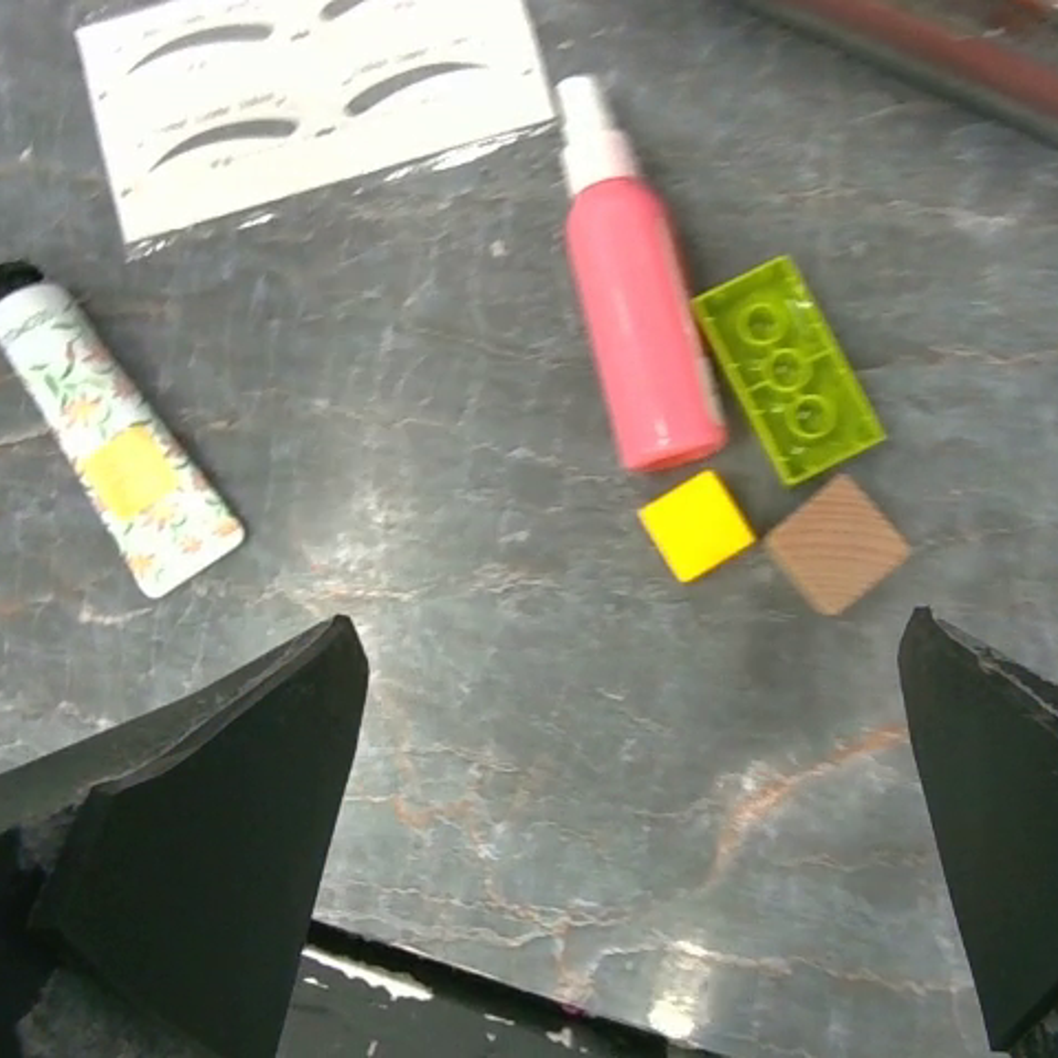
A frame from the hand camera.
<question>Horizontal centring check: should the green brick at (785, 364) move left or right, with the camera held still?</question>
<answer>left</answer>
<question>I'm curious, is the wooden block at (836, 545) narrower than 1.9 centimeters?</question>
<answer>no</answer>
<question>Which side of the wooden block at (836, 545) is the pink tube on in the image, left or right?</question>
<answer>left</answer>
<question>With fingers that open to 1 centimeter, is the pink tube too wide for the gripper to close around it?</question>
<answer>yes</answer>
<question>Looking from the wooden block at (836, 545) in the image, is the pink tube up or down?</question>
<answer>up</answer>
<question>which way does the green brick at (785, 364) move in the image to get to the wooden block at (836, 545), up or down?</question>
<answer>down</answer>
